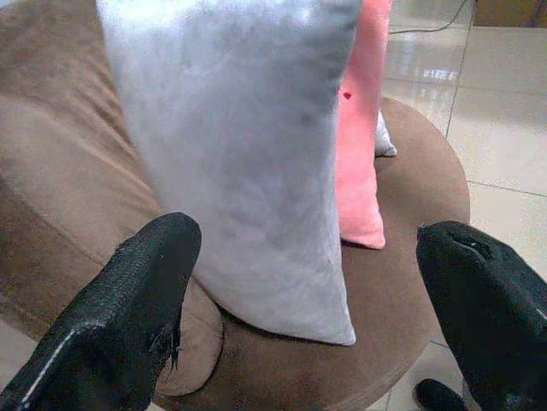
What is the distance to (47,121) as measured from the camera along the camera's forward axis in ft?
1.438

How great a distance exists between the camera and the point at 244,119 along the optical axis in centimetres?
24.9

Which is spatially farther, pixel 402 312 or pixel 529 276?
pixel 402 312

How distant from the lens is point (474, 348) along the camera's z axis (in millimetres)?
75

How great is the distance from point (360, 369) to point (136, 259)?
1.510ft

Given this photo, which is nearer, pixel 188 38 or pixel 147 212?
pixel 188 38

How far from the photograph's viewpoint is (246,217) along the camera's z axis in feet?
0.997

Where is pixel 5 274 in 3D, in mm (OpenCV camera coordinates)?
(-249, 64, 317)

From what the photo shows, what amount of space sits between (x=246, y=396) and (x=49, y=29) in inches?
22.78

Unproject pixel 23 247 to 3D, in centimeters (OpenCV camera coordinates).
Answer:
(-23.8, 4.0, 32.4)

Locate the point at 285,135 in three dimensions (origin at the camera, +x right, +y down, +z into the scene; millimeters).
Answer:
(5, -50, 253)

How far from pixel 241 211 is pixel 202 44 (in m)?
0.133

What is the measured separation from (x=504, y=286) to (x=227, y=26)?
0.220 metres

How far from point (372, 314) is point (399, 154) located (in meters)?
0.322

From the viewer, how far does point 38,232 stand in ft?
1.091

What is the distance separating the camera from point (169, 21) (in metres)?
0.245

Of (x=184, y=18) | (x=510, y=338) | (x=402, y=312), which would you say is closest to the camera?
(x=510, y=338)

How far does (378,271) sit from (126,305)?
0.497m

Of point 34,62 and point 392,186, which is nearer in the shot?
point 34,62

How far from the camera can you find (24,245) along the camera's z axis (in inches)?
12.75

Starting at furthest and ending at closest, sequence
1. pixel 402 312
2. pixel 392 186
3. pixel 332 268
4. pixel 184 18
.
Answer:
1. pixel 392 186
2. pixel 402 312
3. pixel 332 268
4. pixel 184 18

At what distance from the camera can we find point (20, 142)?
394 millimetres

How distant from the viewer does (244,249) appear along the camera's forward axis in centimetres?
33.7
